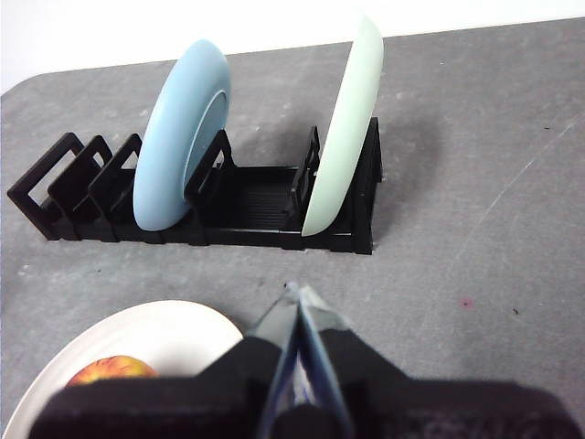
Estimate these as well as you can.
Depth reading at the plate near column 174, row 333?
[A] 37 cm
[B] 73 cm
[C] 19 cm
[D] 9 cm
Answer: A
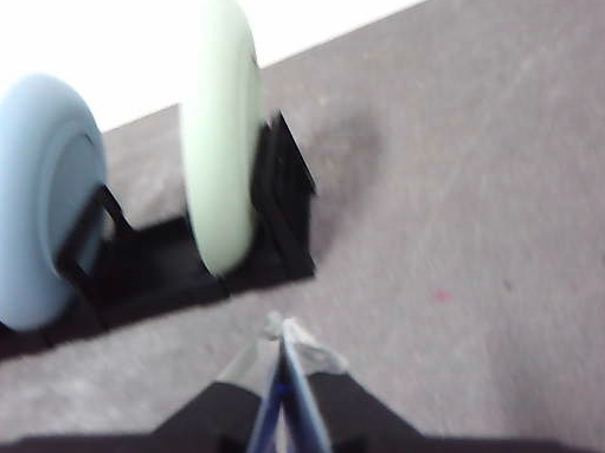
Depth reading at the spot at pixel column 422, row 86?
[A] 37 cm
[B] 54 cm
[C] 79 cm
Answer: B
